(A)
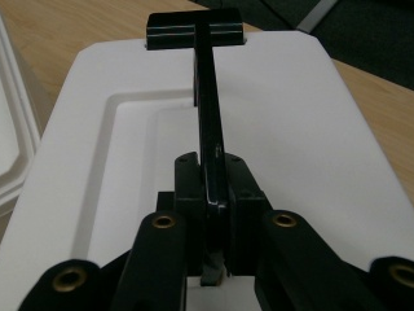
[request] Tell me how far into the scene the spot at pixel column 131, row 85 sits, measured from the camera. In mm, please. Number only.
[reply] 202
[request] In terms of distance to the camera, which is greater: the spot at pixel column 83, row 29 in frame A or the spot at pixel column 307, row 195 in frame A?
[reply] spot at pixel column 83, row 29 in frame A
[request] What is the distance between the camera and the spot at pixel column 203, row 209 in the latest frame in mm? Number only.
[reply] 78
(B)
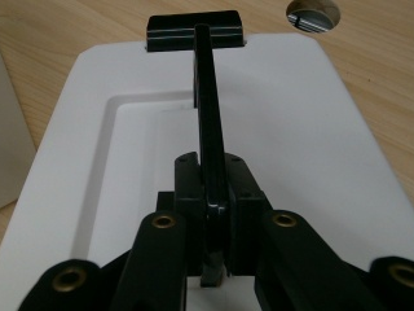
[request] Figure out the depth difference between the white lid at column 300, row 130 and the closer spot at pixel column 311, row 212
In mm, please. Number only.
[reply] 37
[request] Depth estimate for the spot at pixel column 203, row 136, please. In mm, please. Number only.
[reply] 97
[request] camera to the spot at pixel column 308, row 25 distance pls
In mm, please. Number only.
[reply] 276
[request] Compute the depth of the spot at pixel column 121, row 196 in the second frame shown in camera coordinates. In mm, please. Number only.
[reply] 166
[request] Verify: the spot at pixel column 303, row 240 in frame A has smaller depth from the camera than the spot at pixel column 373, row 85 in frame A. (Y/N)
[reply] Y.
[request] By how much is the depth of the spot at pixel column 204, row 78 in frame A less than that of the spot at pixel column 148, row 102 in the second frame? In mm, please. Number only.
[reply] 78
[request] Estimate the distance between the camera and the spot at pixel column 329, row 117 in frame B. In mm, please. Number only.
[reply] 189
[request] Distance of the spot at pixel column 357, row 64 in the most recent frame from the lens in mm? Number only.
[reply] 247
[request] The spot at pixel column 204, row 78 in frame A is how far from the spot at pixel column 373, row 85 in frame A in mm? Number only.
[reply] 322
